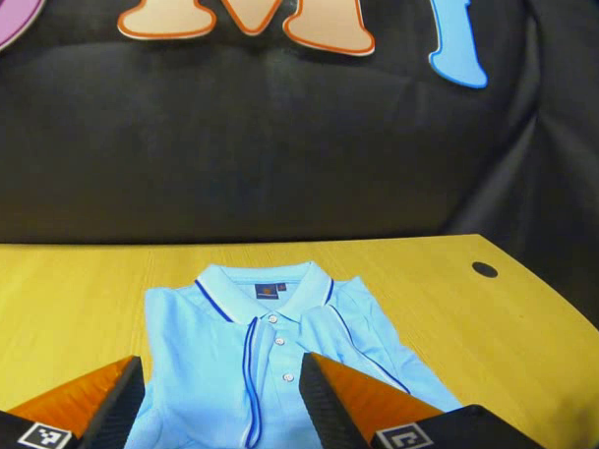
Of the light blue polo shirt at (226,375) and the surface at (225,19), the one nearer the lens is the light blue polo shirt at (226,375).
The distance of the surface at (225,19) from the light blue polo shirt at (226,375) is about 16.6 inches.
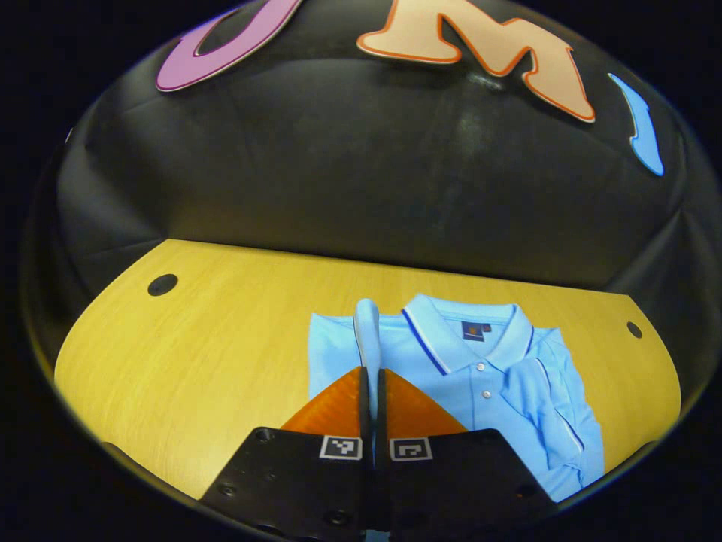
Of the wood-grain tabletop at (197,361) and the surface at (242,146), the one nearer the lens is the wood-grain tabletop at (197,361).
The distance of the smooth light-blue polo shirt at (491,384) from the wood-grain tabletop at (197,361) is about 10.8 inches.
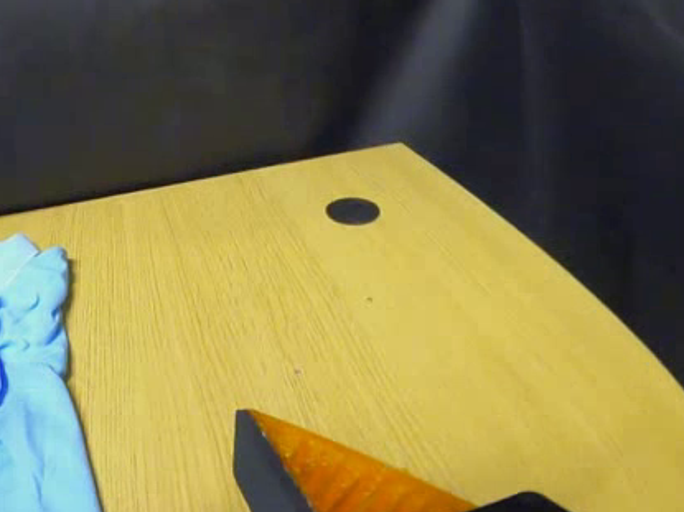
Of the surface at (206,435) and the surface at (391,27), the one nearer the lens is the surface at (206,435).
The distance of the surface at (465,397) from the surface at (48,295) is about 12.3 inches.
